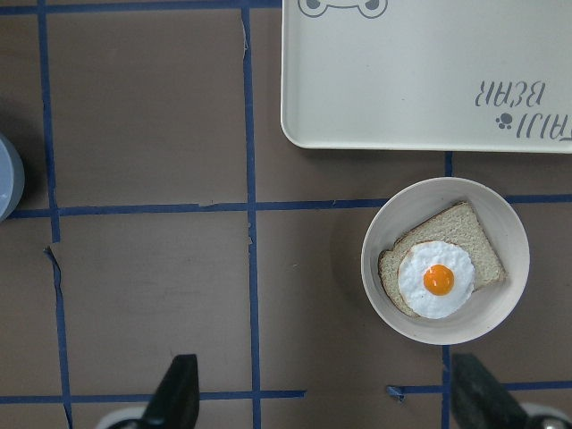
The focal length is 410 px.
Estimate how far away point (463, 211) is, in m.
0.49
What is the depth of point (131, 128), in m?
0.49
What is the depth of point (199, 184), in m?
0.50
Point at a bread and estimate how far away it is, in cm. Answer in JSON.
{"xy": [456, 225], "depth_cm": 48.7}
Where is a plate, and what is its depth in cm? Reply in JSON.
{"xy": [420, 201], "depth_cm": 48.9}
